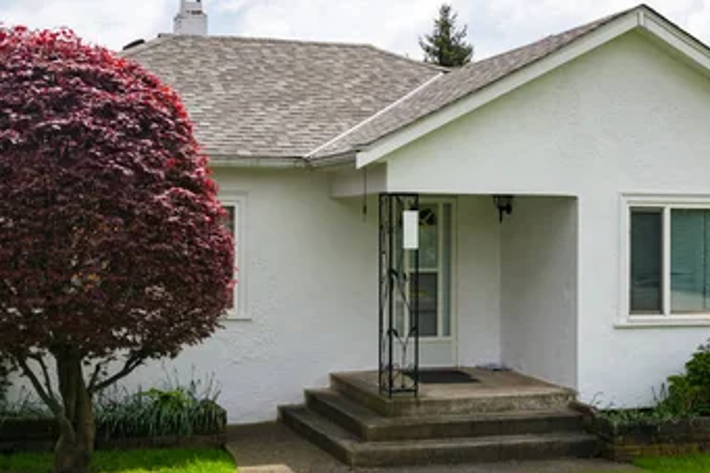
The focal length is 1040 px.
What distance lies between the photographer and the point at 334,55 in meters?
16.6

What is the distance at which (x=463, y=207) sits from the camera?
13.2 metres

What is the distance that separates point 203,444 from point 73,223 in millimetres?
3540

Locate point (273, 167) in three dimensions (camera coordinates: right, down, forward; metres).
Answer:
(-0.96, -0.81, 12.29)

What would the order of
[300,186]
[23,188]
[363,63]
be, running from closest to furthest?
[23,188]
[300,186]
[363,63]

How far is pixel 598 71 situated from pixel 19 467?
24.2 ft

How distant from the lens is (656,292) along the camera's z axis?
39.0ft

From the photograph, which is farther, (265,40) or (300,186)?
(265,40)

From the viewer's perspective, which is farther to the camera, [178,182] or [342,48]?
[342,48]

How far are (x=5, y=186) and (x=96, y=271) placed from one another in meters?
1.01

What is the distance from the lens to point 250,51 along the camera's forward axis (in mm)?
16004

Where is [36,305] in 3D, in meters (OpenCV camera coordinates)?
(-2.58, 0.56, 8.37)

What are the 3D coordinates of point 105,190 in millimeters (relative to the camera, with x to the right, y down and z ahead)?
(-2054, -377, 8496)

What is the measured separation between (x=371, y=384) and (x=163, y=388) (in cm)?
244

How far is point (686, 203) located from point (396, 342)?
3773mm

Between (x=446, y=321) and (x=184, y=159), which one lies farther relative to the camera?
(x=446, y=321)

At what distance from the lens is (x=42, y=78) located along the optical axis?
29.1ft

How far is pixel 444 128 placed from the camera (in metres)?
11.1

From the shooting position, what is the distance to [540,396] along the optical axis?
11422 millimetres

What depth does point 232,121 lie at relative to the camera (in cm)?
1303

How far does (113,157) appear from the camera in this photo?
8.61 meters

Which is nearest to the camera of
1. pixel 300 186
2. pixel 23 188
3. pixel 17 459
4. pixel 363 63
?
pixel 23 188

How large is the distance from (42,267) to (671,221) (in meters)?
7.06
